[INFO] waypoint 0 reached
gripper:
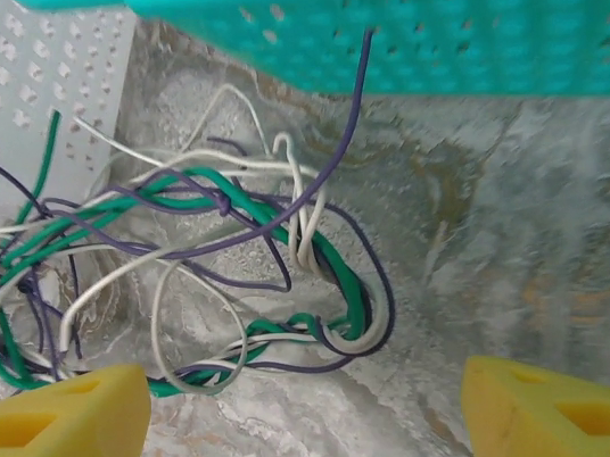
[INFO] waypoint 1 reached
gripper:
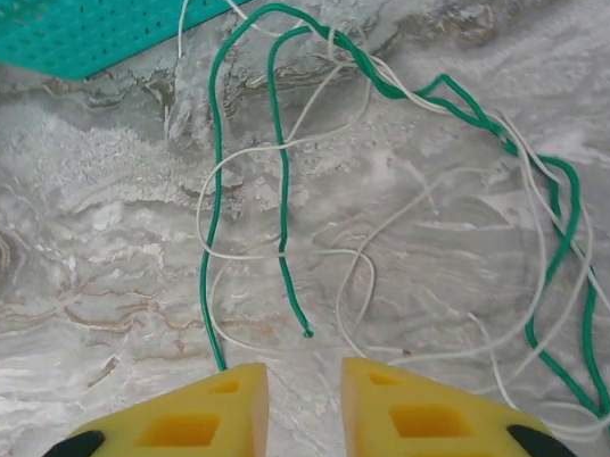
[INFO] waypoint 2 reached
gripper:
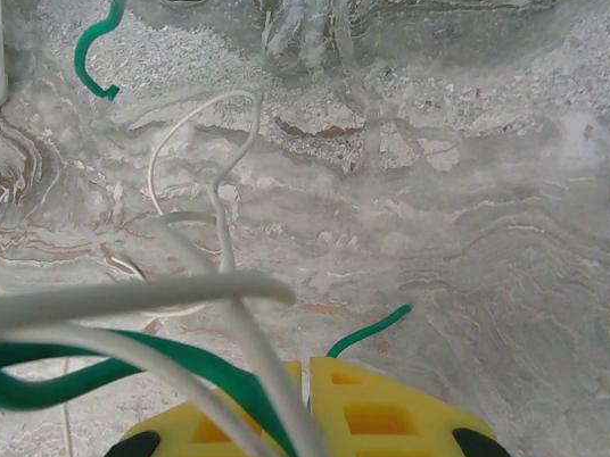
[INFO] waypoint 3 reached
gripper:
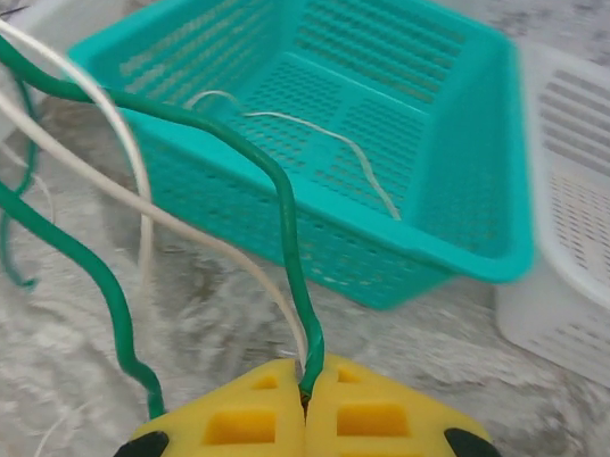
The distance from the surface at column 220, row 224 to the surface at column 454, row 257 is 0.145 meters.
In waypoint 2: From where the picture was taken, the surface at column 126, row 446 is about 0.061 meters away.
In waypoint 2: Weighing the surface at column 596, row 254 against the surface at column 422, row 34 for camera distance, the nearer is the surface at column 596, row 254.
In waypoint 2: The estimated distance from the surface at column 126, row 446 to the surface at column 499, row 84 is 0.168 meters.
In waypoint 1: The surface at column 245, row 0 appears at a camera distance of 0.264 meters.
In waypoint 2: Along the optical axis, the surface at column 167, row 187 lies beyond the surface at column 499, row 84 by 0.040 meters.
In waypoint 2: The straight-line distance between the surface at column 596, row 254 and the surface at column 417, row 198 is 0.061 meters.
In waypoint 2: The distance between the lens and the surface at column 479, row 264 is 0.158 meters.
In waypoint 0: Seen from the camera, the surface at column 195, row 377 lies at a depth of 0.162 meters.
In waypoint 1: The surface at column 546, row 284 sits 0.185 meters from the camera.
